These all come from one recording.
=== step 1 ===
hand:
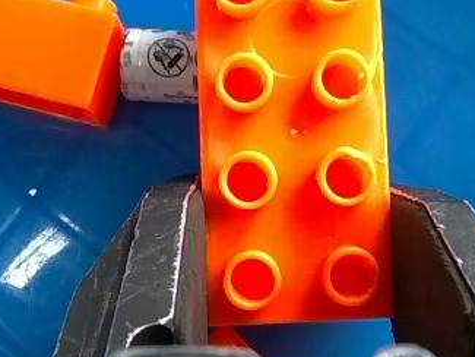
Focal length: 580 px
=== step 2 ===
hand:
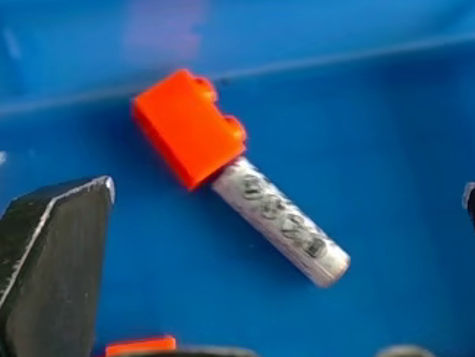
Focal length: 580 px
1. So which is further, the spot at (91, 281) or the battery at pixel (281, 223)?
the battery at pixel (281, 223)
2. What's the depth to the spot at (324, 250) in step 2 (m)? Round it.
0.17 m
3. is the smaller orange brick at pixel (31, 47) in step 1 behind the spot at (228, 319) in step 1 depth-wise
yep
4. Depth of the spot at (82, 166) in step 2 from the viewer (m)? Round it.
0.17 m
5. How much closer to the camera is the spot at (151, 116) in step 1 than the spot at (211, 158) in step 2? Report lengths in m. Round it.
0.03 m
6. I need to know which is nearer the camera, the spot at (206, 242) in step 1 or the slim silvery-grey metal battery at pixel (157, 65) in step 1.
the spot at (206, 242) in step 1
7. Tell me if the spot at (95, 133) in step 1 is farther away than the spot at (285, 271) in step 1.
yep
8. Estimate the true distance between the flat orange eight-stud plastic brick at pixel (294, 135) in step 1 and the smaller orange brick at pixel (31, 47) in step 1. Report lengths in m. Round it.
0.06 m
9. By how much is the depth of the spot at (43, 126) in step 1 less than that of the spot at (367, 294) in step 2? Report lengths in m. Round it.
0.05 m
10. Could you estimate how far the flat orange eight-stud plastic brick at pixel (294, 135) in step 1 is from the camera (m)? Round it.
0.09 m
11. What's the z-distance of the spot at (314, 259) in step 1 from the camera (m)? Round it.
0.09 m
